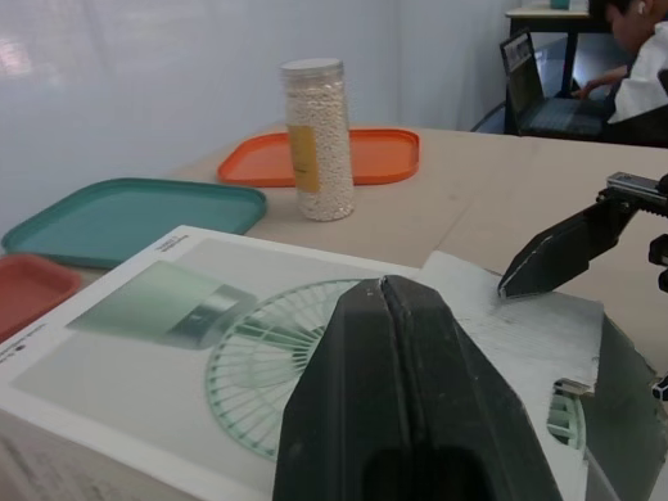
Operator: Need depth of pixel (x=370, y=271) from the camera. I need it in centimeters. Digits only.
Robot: 26.1
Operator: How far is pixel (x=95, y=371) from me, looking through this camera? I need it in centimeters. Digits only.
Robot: 21.2
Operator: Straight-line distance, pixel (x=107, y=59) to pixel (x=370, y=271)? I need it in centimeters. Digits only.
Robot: 56.7
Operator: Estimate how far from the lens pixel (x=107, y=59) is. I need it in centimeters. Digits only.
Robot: 66.3
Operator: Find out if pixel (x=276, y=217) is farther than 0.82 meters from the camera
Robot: no
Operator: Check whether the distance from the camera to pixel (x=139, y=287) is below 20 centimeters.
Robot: no
